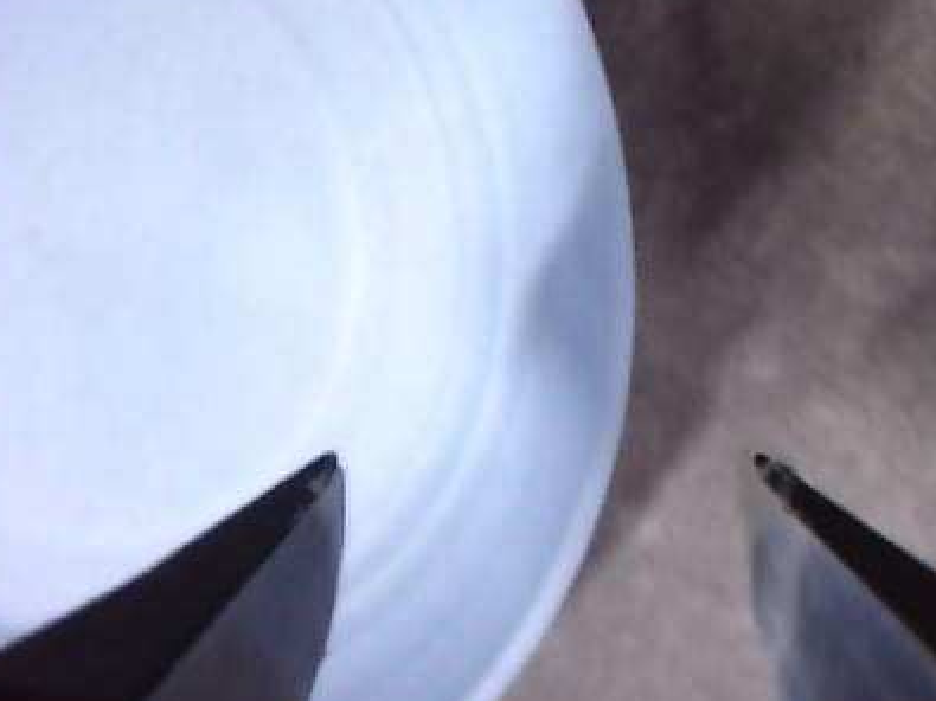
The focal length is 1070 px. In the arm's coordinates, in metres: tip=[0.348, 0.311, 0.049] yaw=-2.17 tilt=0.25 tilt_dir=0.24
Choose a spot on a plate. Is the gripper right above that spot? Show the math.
Plate: at (138, 188)
Where the gripper would land: (578, 440)
Error right in the picture: about -0.073 m
Error up in the picture: about 0.030 m
Picture right, in the arm's axes = (cos(yaw), sin(yaw)) = (cos(-2.17), sin(-2.17)) = (-0.564, -0.826)
Picture up, in the arm's axes = (-sin(yaw), cos(yaw)) = (0.826, -0.564)
Move = error right * picture right + error up * picture up = -0.073 * (-0.564, -0.826) + 0.030 * (0.826, -0.564) = (0.066, 0.043) m
Target = tip + move = (0.348, 0.311) + (0.066, 0.043) = (0.414, 0.354) m
Length of the move = sqrt(0.066^2 + 0.043^2) = 0.079 m
Lined up (within 0.02 m)? 0.079 >= 0.02, so no
